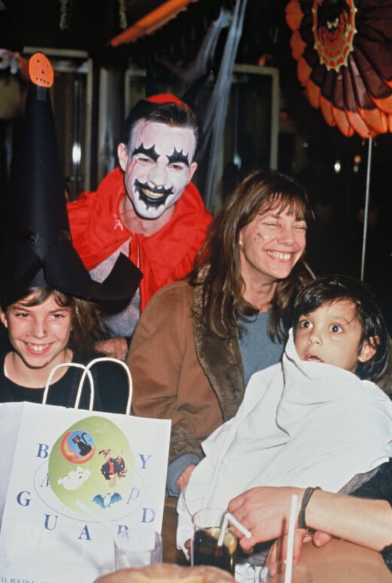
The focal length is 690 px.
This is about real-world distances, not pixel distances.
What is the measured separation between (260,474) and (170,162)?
82cm

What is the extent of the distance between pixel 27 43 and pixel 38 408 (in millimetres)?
967

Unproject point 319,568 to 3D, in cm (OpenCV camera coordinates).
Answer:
(25, 56, 140)

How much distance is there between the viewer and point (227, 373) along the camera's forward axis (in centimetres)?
170

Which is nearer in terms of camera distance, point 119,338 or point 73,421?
point 73,421

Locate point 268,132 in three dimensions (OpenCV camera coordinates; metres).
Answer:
(0.19, -0.42, 1.81)

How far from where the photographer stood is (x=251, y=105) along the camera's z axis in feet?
6.02

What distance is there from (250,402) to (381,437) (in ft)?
1.04

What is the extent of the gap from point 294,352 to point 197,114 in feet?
2.27

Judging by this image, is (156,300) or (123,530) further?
(156,300)

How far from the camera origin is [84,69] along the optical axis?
187 cm

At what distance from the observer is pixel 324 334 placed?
155cm

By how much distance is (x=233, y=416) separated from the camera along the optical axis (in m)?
1.70

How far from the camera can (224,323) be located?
5.66 ft

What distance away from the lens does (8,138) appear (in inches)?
73.7

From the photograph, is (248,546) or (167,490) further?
(167,490)

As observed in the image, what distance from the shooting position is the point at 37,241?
164 cm

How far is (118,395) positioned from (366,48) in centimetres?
105

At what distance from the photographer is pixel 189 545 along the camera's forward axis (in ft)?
4.90

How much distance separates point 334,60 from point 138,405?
0.99 meters

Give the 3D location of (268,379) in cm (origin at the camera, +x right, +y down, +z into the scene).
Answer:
(17, 21, 164)
